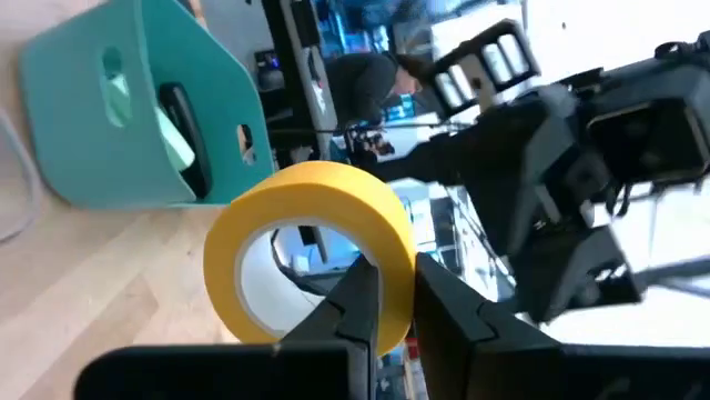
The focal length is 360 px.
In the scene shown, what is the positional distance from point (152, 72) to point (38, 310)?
0.986 feet

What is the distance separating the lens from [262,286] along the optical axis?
0.372 ft

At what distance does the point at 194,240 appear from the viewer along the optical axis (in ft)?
1.611

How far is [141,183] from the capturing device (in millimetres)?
286

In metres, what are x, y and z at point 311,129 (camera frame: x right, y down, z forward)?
(-0.120, -0.191, 0.925)

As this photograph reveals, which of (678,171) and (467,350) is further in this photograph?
(678,171)

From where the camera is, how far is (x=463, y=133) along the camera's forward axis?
0.631 feet

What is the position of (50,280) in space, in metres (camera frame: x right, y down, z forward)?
(-0.238, 0.059, 0.275)

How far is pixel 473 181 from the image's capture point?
0.187 meters

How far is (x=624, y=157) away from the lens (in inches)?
7.93

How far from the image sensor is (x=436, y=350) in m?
0.079

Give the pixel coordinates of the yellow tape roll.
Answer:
[312,245]

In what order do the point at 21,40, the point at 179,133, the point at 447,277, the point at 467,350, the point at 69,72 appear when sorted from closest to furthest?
the point at 467,350 → the point at 447,277 → the point at 69,72 → the point at 21,40 → the point at 179,133

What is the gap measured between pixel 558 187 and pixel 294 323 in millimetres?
174

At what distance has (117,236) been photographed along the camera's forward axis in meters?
0.353

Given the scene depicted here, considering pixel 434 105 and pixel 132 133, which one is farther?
pixel 132 133

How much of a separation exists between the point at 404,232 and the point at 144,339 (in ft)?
1.228
